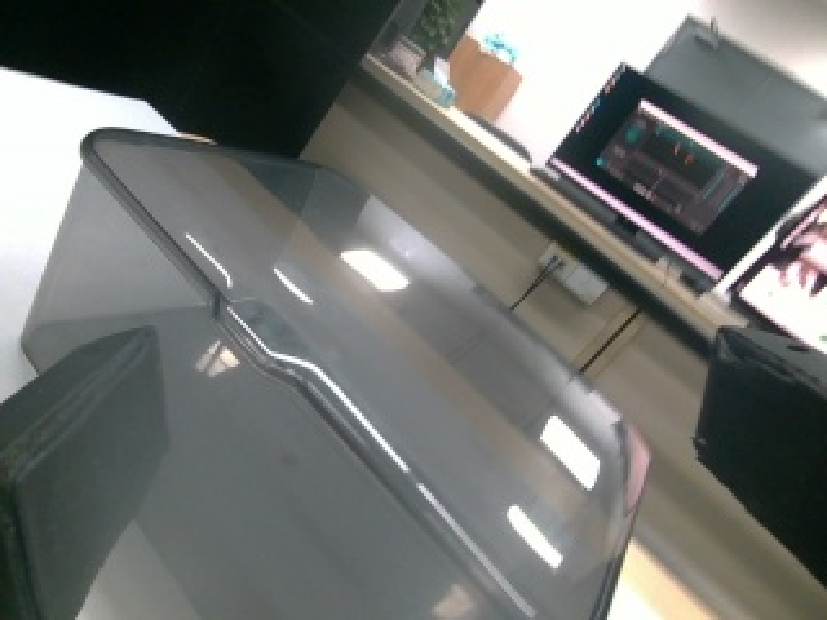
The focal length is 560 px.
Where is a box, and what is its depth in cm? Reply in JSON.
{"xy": [399, 479], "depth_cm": 14.6}
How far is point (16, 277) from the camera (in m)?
0.27
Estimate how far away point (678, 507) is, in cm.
136.4
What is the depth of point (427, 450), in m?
0.16
